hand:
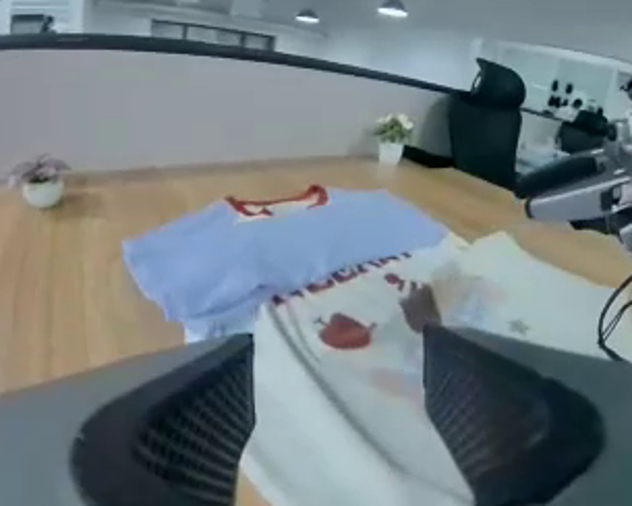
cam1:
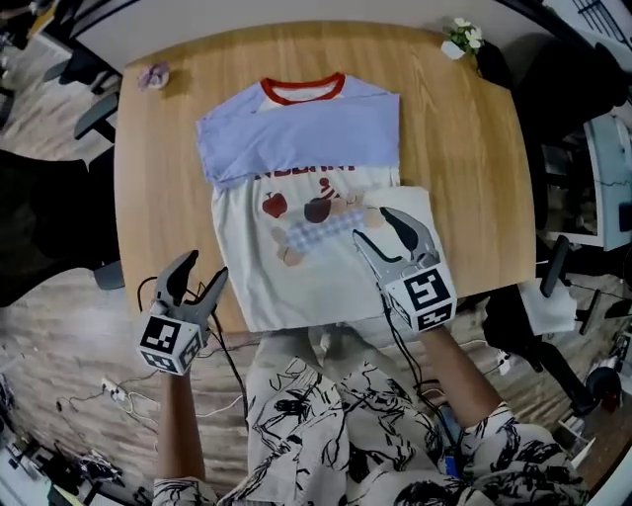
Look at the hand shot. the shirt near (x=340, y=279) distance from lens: 15.0 inches
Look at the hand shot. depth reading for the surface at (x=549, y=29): 126.6 inches
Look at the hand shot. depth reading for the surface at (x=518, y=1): 128.1 inches
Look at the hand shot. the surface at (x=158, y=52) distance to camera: 18.6 inches
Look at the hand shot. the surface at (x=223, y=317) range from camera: 11.3 inches
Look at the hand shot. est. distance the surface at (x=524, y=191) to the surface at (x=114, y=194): 23.4 inches
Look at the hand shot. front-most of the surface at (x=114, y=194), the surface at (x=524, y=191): The surface at (x=524, y=191)
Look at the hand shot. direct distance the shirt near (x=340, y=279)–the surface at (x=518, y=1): 223.8 inches
